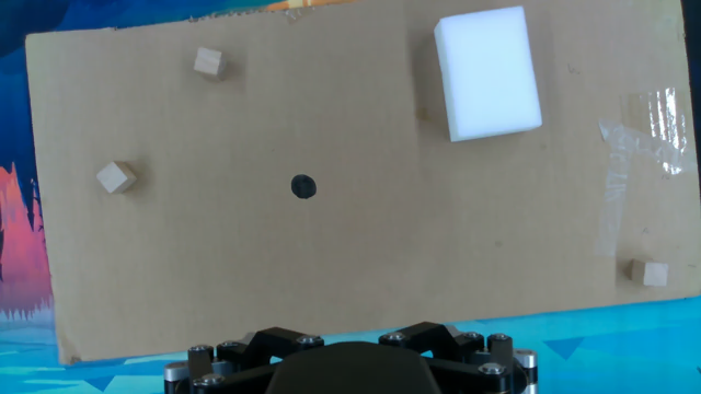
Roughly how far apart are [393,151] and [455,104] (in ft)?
0.22

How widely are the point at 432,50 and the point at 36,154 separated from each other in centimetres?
35.9

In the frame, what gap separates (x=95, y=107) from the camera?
1.429ft

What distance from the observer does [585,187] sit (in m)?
0.44

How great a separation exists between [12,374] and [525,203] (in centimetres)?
48.3

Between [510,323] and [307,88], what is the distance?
10.95 inches

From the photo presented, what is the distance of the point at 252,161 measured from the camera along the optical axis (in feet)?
1.44

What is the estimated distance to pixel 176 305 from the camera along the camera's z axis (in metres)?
0.44

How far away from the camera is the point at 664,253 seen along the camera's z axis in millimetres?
445

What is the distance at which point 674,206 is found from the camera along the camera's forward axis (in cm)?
44.4

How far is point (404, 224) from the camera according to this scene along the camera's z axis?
0.44m

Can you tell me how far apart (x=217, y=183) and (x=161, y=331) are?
14.0cm

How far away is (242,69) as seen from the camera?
438 millimetres

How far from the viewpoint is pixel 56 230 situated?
436 millimetres

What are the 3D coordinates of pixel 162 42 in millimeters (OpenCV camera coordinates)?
(-169, -142, 437)

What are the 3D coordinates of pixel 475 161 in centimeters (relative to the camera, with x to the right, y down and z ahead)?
(10.8, -3.8, 44.1)

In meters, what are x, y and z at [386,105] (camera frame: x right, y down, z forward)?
(0.028, -0.088, 0.439)

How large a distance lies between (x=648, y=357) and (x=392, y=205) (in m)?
0.27
